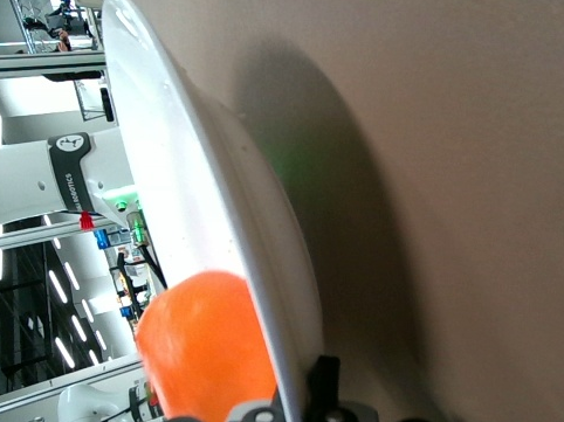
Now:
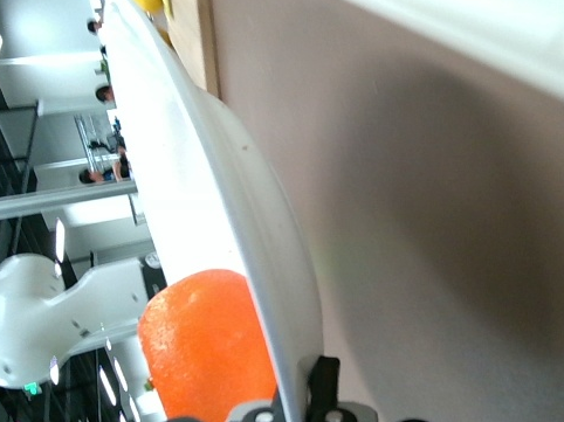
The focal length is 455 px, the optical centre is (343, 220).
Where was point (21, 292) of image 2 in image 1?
out of view
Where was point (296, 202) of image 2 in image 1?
[220, 40]
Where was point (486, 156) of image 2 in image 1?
out of view
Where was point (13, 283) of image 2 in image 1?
out of view
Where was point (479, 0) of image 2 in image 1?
out of view
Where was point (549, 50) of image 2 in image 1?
out of view
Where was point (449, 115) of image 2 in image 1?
out of view
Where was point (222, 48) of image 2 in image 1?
out of view
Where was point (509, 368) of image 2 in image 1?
out of view
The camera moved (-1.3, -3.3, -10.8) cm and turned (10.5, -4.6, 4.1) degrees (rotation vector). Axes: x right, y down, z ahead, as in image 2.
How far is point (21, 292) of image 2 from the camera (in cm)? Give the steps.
Match in image 1: out of view, so can't triangulate
Estimated depth ≈ 74.2 cm
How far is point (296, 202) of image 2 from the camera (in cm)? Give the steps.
Match in image 1: (220, 40)
Lens distortion: small
Corrected for the turn = (220, 40) rotated by (-10.5, 4.6, -4.1) degrees = (255, 140)
Disparity in y = 140 - 202 = -62 px
Pixels from centre = 140 - 220 = -80 px
Depth = (focal length × move down - pixels from centre × move ahead) / disparity = (455 × (-3.3) - (-80) × (-10.8)) / (-62) = (-1501.5 - 864) / (-62) = -2365.5 / (-62) = 38.2 cm
